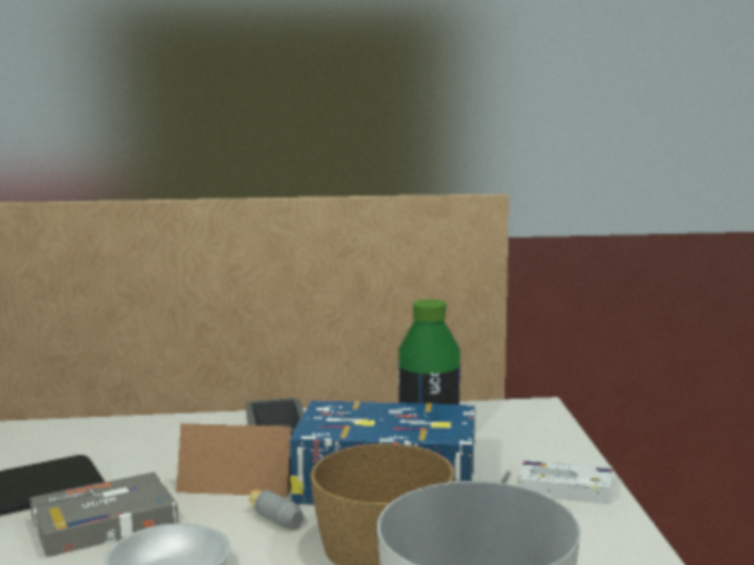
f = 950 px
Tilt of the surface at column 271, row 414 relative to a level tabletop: 90 degrees
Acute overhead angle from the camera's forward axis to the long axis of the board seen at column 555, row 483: 74 degrees
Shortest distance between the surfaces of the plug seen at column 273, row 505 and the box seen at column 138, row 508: 5.6 centimetres
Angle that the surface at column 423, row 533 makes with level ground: 84 degrees
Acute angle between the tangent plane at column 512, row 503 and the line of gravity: 4 degrees
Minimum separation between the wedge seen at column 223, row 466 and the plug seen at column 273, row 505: 1.9 centimetres
